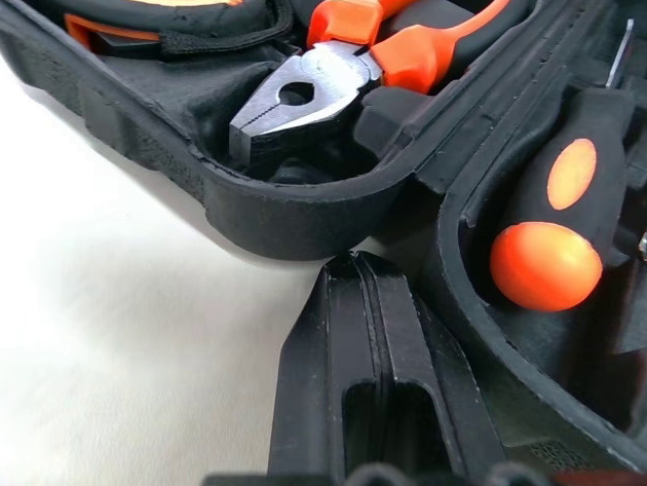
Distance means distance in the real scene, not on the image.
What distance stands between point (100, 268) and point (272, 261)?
3.9 cm

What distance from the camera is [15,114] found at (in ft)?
0.35

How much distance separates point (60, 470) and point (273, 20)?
119 mm

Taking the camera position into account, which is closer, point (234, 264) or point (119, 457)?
point (119, 457)

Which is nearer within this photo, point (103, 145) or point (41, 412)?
point (41, 412)

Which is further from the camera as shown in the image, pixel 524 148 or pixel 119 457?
pixel 524 148

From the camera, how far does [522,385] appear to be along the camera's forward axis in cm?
6.2

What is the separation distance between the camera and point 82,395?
78mm

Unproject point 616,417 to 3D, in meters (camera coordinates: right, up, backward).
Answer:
(0.049, -0.029, -0.068)

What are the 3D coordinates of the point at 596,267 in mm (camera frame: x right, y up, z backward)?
(52, -5, -77)

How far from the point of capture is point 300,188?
7.2 cm

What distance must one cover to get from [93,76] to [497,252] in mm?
89

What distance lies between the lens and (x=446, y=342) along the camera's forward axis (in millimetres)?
67

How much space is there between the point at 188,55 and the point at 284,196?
5.9 cm

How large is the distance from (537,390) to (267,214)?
52 mm

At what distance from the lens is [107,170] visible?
10.6 centimetres

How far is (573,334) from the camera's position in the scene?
0.09 metres

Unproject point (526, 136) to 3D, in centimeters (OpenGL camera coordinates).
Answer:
(4.7, 2.5, -9.5)

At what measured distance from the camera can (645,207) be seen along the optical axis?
0.11 meters

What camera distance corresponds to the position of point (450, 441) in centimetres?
5.3
